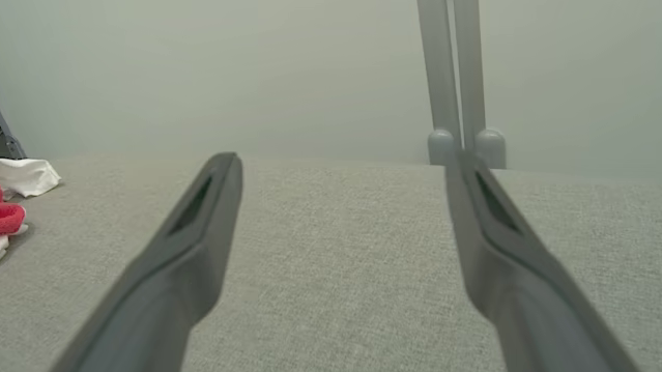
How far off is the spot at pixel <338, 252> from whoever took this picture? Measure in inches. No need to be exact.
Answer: roughly 13 in
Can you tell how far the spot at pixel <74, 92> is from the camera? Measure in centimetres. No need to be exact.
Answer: roughly 100 cm
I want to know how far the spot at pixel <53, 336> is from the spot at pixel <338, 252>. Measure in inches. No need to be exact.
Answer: roughly 7 in
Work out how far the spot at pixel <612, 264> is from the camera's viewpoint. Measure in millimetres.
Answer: roughly 284 mm
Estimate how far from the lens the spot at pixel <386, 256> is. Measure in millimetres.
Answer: roughly 324 mm
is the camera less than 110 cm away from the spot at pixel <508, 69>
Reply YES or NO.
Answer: YES
